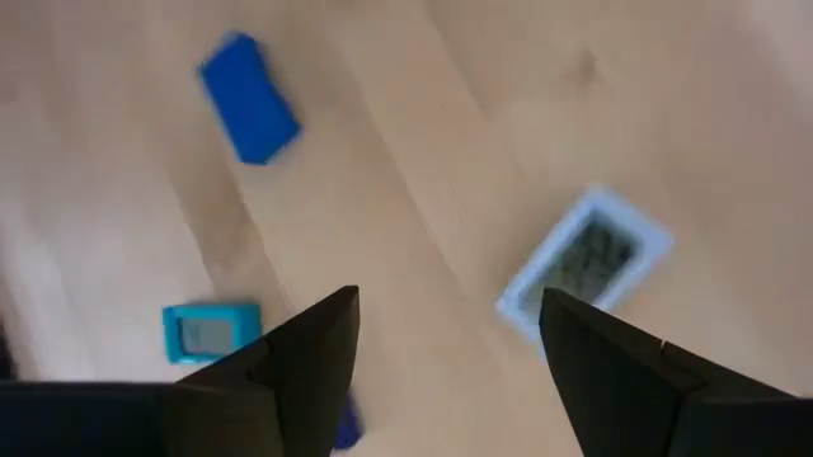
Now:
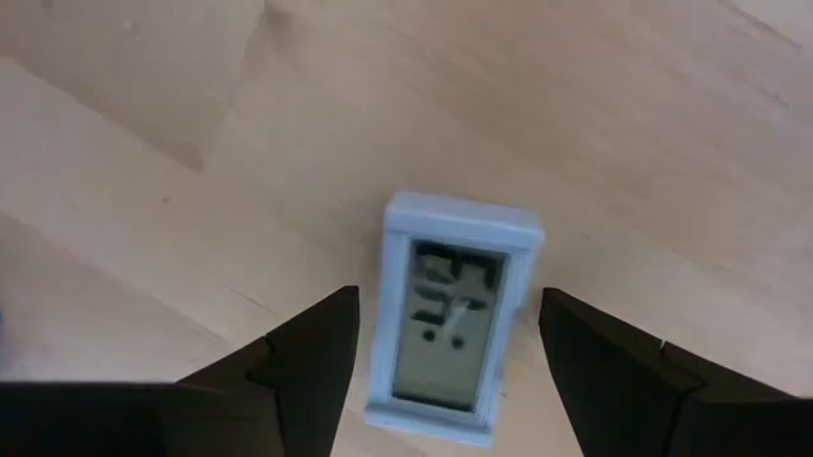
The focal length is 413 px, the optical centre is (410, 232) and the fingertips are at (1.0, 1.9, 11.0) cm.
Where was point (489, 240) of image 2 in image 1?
[644, 232]
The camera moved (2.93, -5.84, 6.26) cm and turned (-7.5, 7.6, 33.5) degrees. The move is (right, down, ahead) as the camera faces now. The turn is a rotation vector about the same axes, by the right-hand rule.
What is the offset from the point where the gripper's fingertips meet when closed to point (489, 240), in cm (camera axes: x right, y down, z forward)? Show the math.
Same point in image 1: (644, 232)
Lens distortion: small
Corrected for the turn = (644, 232) rotated by (7.5, -7.6, -33.5) degrees = (533, 72)
Shift in y = 72 - 240 = -168 px
Pixels from centre = 72 - 232 = -160 px
Depth = (focal length · move down - pixels from centre · move ahead) / shift = (413 · (-5.84) - (-160) · 6.26) / (-168) = (-2411.92 - (-1001.6)) / (-168) = -1410.32 / (-168) = 8.4 cm
Right of the camera = (x - centre x) · depth / focal length = (489 - 410) · 8.4 / 413 = 1.6 cm
Down from the camera = (y - centre y) · depth / focal length = (240 - 232) · 8.4 / 413 = 0.2 cm
From the fingertips = (right, down, depth) - fingertips = (1.6, 0.2, 8.4) - (1.0, 1.9, 11.0) = (0.6, -1.7, -2.6) cm
Is that point where the fingertips would close? no
